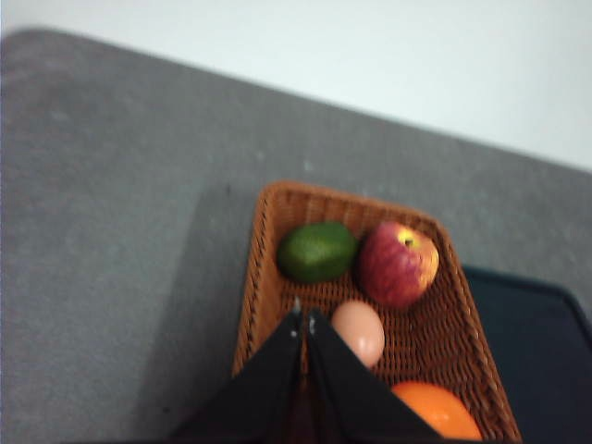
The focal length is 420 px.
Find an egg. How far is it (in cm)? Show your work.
Position in the image: (356, 323)
Endpoints: (341, 304), (381, 352)
Size in pixels = √((381 - 341)² + (352 - 304)²) = 62 px
Physical size ≈ 5.1 cm
Distance from the camera = focal length · physical size / size in pixels = 420 · 5.1 / 62 = 34.5 cm
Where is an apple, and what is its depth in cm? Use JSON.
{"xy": [398, 259], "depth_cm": 36.1}
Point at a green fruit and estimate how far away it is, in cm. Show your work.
Position in the image: (317, 252)
Endpoints: (278, 259), (357, 245)
Size in pixels = √((357 - 278)² + (259 - 245)²) = 80 px
Physical size ≈ 7.5 cm
Distance from the camera = focal length · physical size / size in pixels = 420 · 7.5 / 80 = 39.4 cm
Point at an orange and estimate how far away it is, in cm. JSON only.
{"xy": [438, 407], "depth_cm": 27.8}
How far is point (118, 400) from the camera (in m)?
0.295
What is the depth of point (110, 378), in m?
0.303
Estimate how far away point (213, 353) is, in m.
0.338
